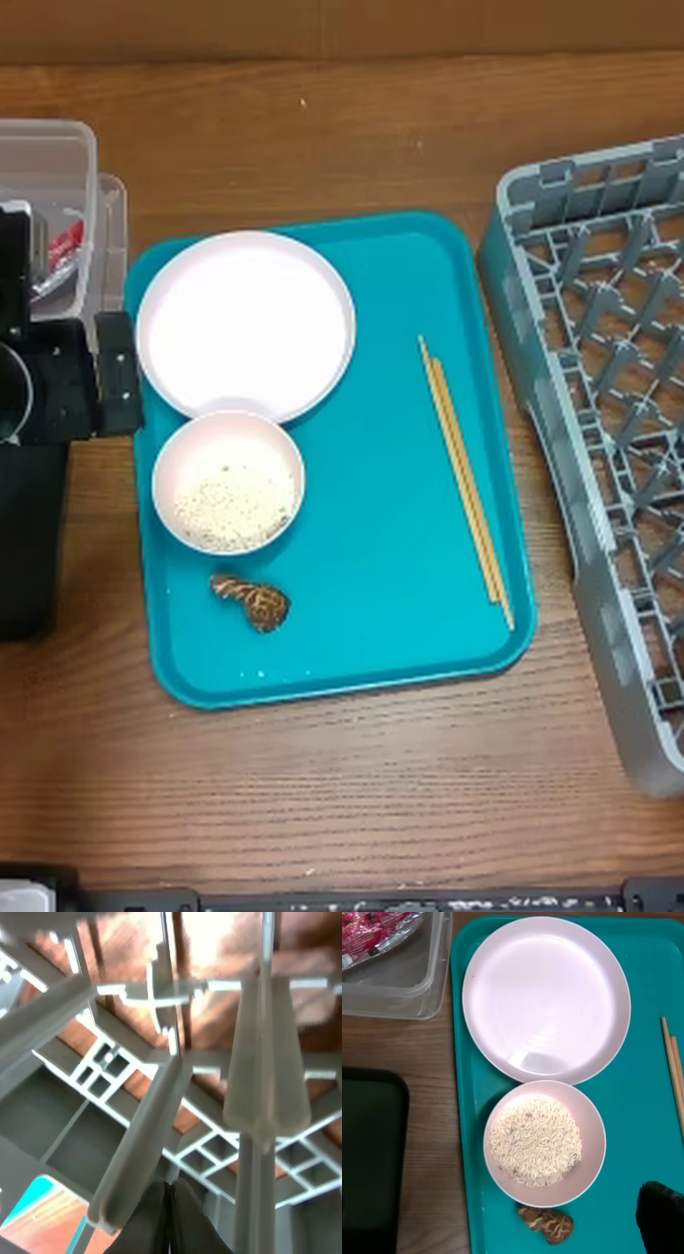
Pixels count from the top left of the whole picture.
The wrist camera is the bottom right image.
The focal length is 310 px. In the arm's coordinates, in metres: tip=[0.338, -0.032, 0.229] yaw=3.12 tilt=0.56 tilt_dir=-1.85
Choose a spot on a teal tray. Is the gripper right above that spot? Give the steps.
Teal tray: at (633, 1055)
Spot straight below the gripper: (454, 1134)
Error right in the picture: about 0.209 m
Error up in the picture: about 0.094 m
Picture right, in the arm's axes = (cos(yaw), sin(yaw)) = (cos(3.12), sin(3.12)) = (-1.000, 0.022)
Picture up, in the arm's axes = (-sin(yaw), cos(yaw)) = (-0.022, -1.000)
Move = error right * picture right + error up * picture up = 0.209 * (-1.000, 0.022) + 0.094 * (-0.022, -1.000) = (-0.211, -0.089) m
New position = tip + move = (0.338, -0.032) + (-0.211, -0.089) = (0.127, -0.121) m
Length of the move = sqrt((-0.211)^2 + (-0.089)^2) = 0.229 m
Lined up (within 0.02 m)? 0.229 >= 0.02, so no
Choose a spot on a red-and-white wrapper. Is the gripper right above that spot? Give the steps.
Red-and-white wrapper: at (362, 931)
Spot straight below the gripper: (454, 1134)
Error right in the picture: about -0.091 m
Error up in the picture: about 0.190 m
Picture right, in the arm's axes = (cos(yaw), sin(yaw)) = (cos(3.12), sin(3.12)) = (-1.000, 0.022)
Picture up, in the arm's axes = (-sin(yaw), cos(yaw)) = (-0.022, -1.000)
Move = error right * picture right + error up * picture up = -0.091 * (-1.000, 0.022) + 0.190 * (-0.022, -1.000) = (0.087, -0.192) m
New position = tip + move = (0.338, -0.032) + (0.087, -0.192) = (0.425, -0.224) m
Length of the move = sqrt(0.087^2 + (-0.192)^2) = 0.211 m
Lined up (within 0.02 m)? 0.211 >= 0.02, so no
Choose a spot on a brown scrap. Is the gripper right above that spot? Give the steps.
Brown scrap: at (547, 1224)
Spot straight below the gripper: (454, 1134)
Error right in the picture: about 0.093 m
Error up in the picture: about -0.086 m
Picture right, in the arm's axes = (cos(yaw), sin(yaw)) = (cos(3.12), sin(3.12)) = (-1.000, 0.022)
Picture up, in the arm's axes = (-sin(yaw), cos(yaw)) = (-0.022, -1.000)
Move = error right * picture right + error up * picture up = 0.093 * (-1.000, 0.022) + (-0.086) * (-0.022, -1.000) = (-0.091, 0.088) m
New position = tip + move = (0.338, -0.032) + (-0.091, 0.088) = (0.247, 0.056) m
Length of the move = sqrt((-0.091)^2 + 0.088^2) = 0.127 m
Lined up (within 0.02 m)? 0.127 >= 0.02, so no
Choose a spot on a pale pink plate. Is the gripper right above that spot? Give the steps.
Pale pink plate: at (545, 997)
Spot straight below the gripper: (454, 1134)
Error right in the picture: about 0.099 m
Error up in the picture: about 0.153 m
Picture right, in the arm's axes = (cos(yaw), sin(yaw)) = (cos(3.12), sin(3.12)) = (-1.000, 0.022)
Picture up, in the arm's axes = (-sin(yaw), cos(yaw)) = (-0.022, -1.000)
Move = error right * picture right + error up * picture up = 0.099 * (-1.000, 0.022) + 0.153 * (-0.022, -1.000) = (-0.102, -0.151) m
New position = tip + move = (0.338, -0.032) + (-0.102, -0.151) = (0.236, -0.183) m
Length of the move = sqrt((-0.102)^2 + (-0.151)^2) = 0.182 m
Lined up (within 0.02 m)? 0.182 >= 0.02, so no
